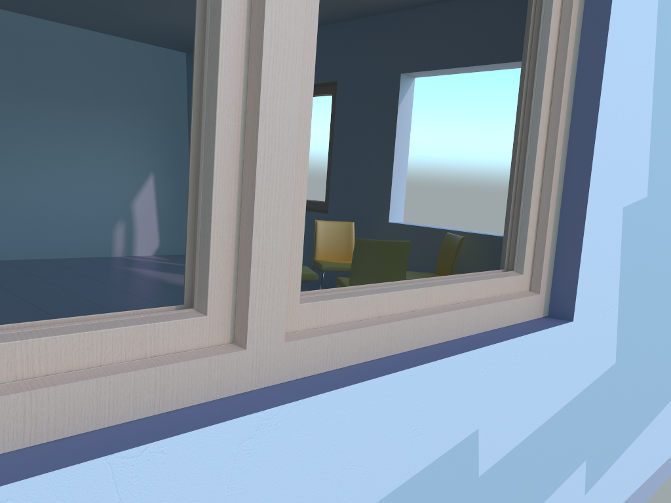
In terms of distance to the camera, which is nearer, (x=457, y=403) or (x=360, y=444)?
(x=360, y=444)

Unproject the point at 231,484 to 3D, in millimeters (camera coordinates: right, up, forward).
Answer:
(-133, -297, 742)

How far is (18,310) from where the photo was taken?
397cm

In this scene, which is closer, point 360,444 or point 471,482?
point 360,444

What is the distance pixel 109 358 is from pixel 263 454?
24cm

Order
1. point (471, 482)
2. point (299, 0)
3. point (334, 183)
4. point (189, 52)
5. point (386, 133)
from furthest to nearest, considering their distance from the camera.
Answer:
point (189, 52) > point (334, 183) > point (386, 133) > point (471, 482) > point (299, 0)

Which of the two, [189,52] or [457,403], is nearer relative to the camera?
[457,403]

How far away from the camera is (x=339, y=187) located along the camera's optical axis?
216 inches

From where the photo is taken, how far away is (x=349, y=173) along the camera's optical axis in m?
5.38

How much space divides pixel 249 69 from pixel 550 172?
0.92 metres

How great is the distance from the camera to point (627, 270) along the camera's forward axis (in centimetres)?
171

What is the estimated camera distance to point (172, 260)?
6.67m

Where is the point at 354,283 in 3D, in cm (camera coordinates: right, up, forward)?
(12, -20, 359)

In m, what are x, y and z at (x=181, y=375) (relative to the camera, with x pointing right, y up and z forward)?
(-0.20, -0.16, 0.75)

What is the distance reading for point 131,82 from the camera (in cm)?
677

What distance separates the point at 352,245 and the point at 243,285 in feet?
13.6

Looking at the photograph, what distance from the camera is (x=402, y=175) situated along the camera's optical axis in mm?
5114

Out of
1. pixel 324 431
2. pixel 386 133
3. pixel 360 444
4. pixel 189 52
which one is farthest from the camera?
pixel 189 52

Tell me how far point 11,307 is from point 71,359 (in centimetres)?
391

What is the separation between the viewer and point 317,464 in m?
0.85

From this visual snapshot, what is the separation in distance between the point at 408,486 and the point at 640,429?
1.38 meters

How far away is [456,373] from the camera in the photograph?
1.10 m

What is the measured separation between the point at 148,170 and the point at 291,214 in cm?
652
